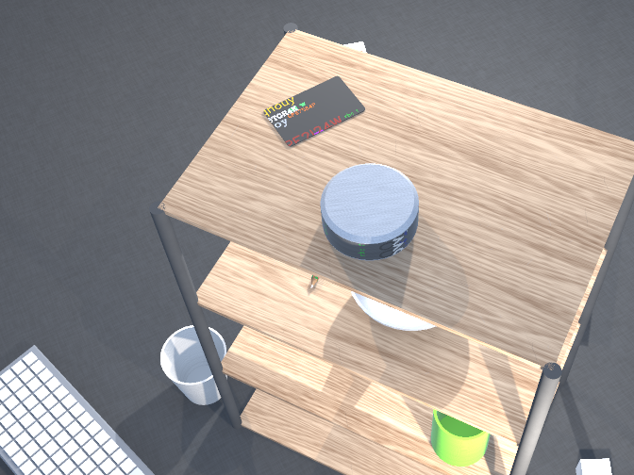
the cup near (191, 365) / the card near (313, 110) distance - 54.1cm
the cup near (191, 365) camera range - 130.5cm
closer to viewer point (298, 390) vs point (431, 201) - point (431, 201)
farther from camera (point (172, 404) vs the can near (370, 211)) - point (172, 404)
distance camera to the card near (313, 110) - 89.2cm
point (226, 174) depth estimate - 85.7cm
point (448, 419) depth estimate - 106.1cm
straight-line distance the can near (370, 211) to point (448, 419) - 38.1cm
